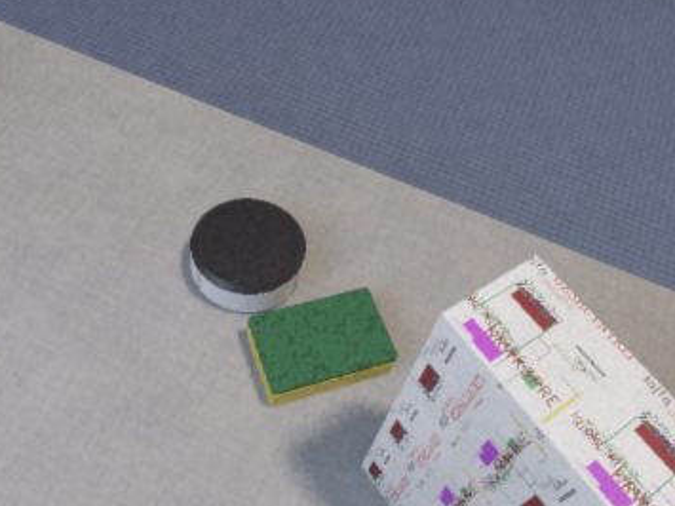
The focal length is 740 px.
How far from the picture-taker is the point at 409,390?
14.98 inches

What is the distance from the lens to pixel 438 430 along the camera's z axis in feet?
1.227

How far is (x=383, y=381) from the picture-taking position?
533 millimetres

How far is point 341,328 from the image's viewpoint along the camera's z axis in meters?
0.521

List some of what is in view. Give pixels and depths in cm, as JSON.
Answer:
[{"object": "sponge", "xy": [320, 345], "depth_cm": 51.2}, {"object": "box", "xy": [569, 487], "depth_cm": 29.8}, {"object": "can", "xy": [248, 253], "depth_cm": 53.5}]

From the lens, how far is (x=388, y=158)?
152.8cm

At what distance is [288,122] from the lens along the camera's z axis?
1.547m

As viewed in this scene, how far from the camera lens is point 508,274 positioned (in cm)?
33.4
